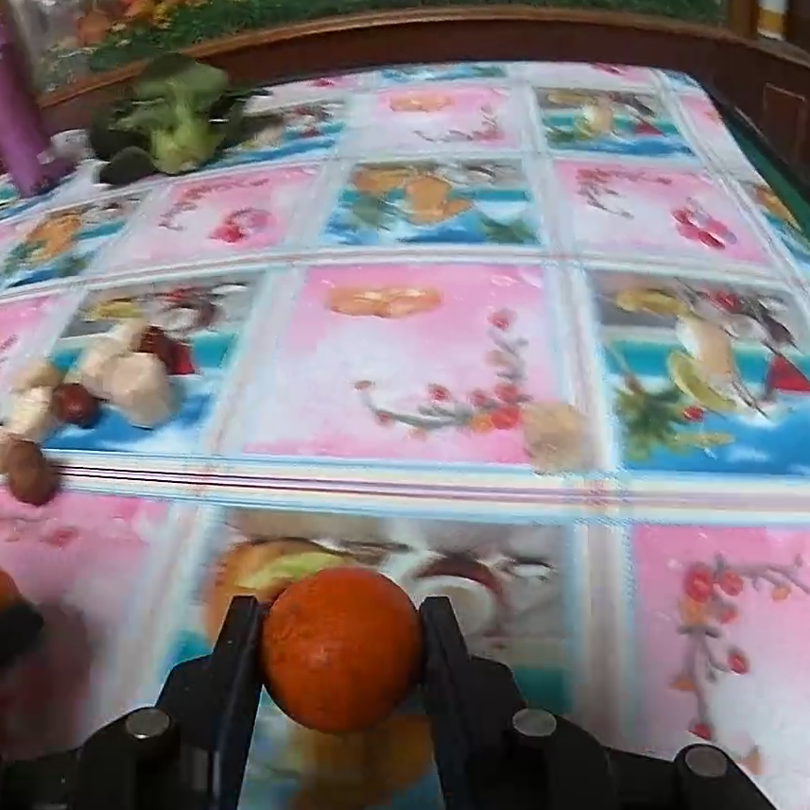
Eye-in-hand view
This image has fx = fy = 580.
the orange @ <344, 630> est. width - 1.2 inches.
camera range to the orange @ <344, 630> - 4.0 inches.
